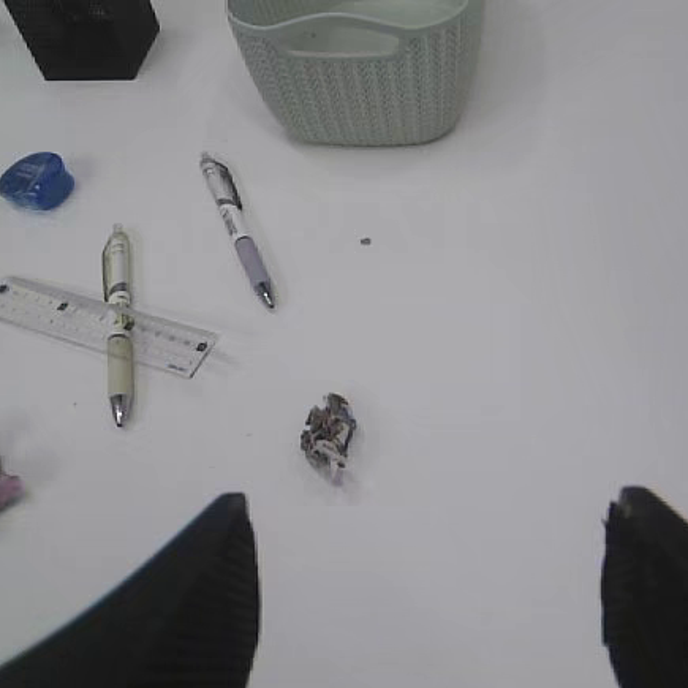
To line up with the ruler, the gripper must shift left.
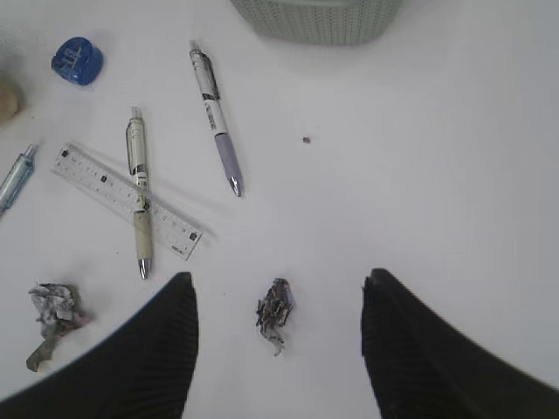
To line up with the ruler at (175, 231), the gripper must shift left.
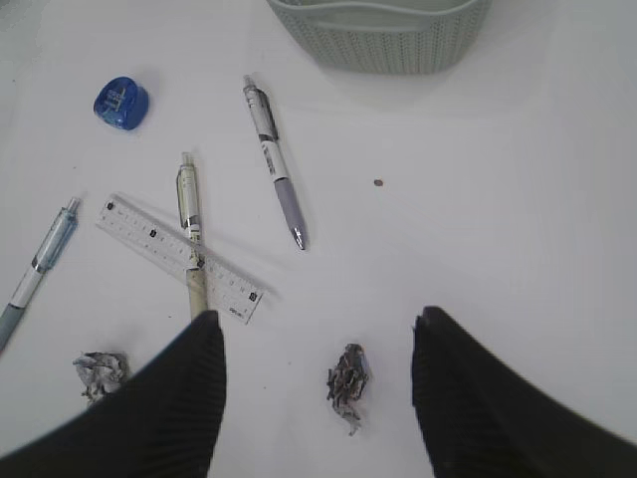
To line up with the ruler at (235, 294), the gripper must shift left.
